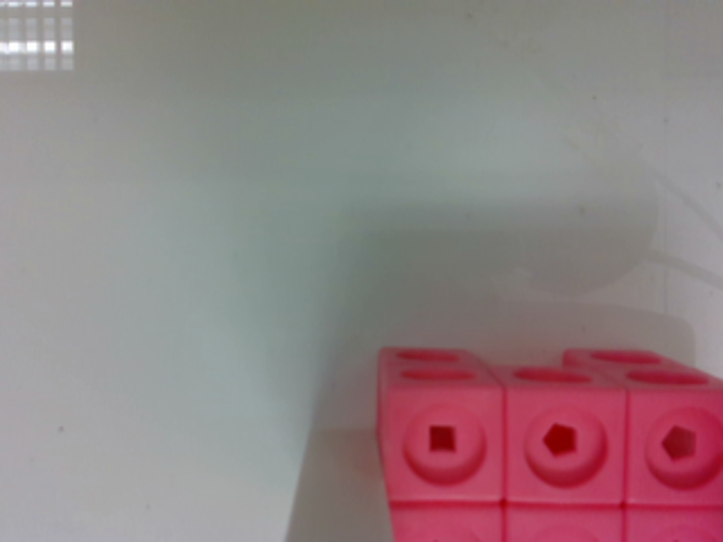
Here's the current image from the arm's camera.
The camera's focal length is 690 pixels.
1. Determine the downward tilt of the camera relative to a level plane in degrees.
87°
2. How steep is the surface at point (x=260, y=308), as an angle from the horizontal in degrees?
0°
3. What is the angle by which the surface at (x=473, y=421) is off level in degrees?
9°
